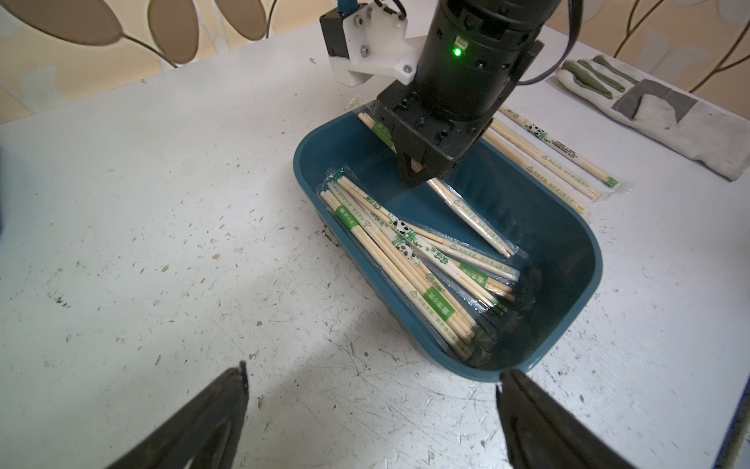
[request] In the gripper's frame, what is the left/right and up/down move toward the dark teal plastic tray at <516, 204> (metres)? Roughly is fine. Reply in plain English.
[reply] Slide 0.13 meters right and 0.00 meters up.
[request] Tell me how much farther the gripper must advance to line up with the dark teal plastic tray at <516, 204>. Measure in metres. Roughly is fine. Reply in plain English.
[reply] 0.17 meters ahead.
